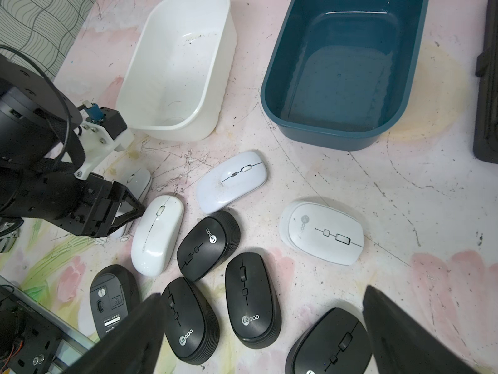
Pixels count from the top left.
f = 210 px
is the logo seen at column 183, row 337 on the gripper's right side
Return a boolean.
false

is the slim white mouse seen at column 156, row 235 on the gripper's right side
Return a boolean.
false

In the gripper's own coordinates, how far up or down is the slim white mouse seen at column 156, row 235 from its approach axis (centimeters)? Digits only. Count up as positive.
-10.4

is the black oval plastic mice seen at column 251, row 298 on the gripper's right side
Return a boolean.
false

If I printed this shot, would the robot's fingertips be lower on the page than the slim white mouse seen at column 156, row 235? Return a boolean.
true

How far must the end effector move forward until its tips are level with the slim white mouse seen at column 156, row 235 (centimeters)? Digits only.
17.1

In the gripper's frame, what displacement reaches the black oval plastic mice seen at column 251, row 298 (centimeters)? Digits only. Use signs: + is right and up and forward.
-1.3, -13.0, 9.8

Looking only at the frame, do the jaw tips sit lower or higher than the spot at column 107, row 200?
lower

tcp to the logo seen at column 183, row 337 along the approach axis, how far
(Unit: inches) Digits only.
3.3

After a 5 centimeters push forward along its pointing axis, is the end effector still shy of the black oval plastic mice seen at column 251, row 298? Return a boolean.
true

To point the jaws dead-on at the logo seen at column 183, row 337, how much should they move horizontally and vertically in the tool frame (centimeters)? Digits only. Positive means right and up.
-9.5, -17.5

